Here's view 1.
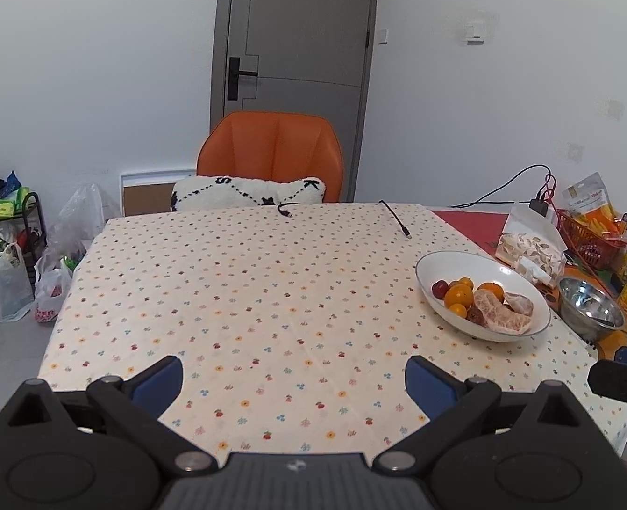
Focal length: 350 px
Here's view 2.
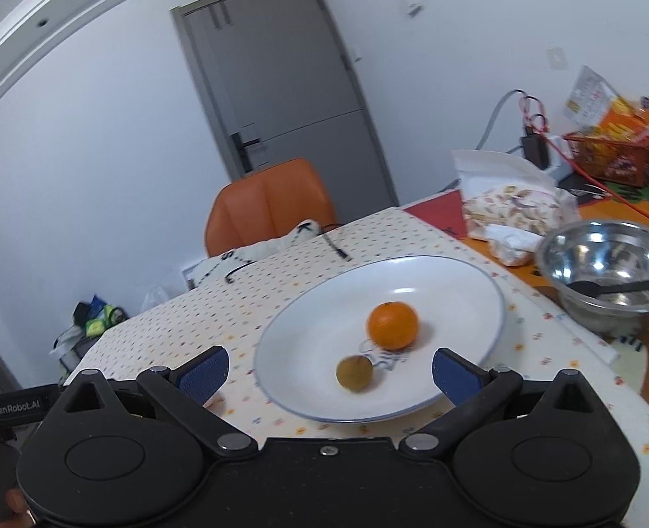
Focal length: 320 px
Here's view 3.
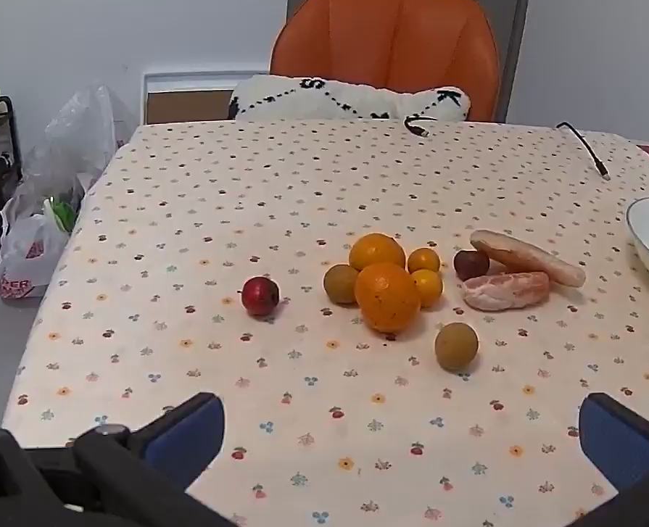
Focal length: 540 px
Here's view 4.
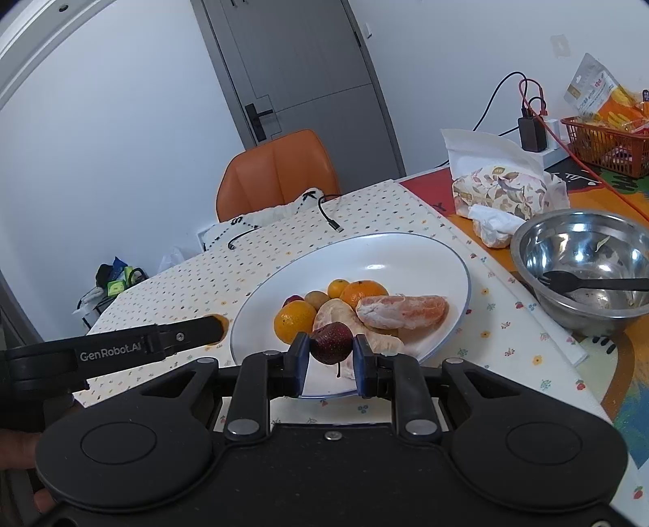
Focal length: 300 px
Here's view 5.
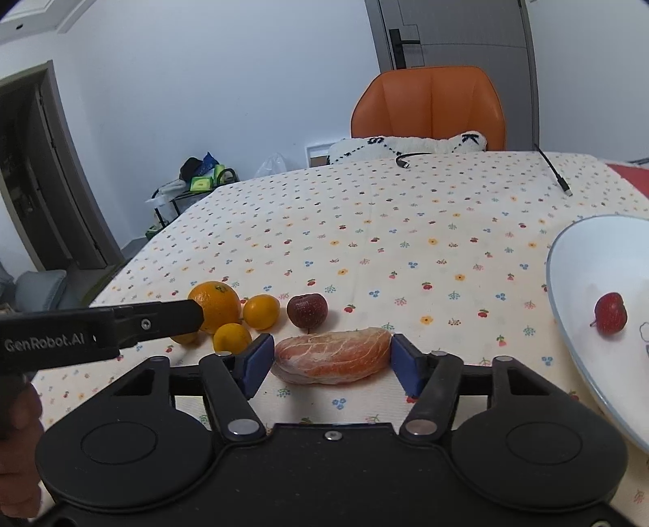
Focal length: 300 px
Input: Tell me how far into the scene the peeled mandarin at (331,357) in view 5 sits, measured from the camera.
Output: 14.6 centimeters.
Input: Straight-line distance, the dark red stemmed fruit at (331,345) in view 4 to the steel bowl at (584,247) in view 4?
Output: 23.7 centimeters.
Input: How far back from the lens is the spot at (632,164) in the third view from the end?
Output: 64.3 centimeters.
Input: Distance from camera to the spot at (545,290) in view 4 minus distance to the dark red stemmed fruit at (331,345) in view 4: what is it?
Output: 2.6 centimeters.
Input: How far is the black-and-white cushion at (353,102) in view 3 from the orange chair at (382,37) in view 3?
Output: 19.2 centimeters.
